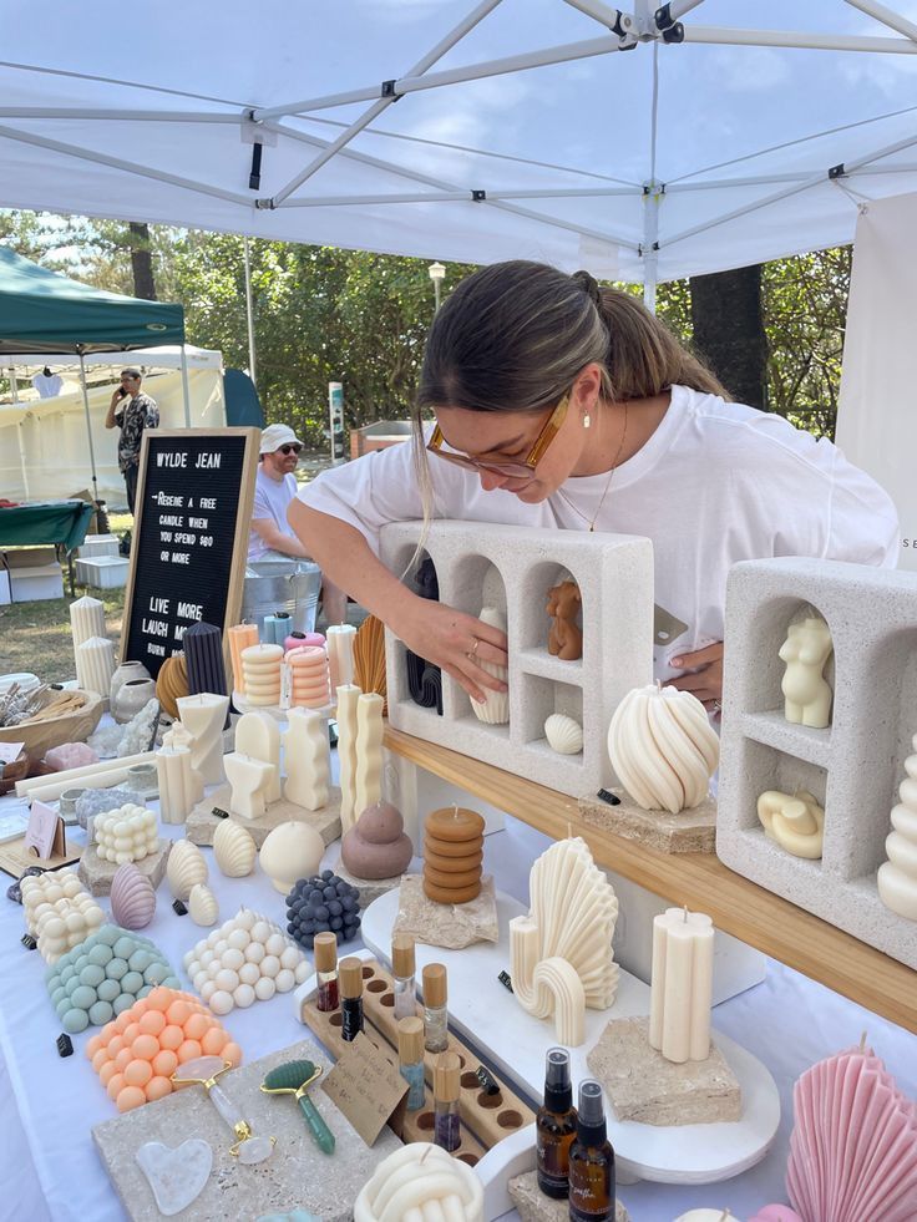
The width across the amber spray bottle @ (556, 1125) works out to 0.027 m.
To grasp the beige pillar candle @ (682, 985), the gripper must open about 0.043 m.
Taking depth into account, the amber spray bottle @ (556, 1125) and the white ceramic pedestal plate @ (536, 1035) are 0.140 m apart.
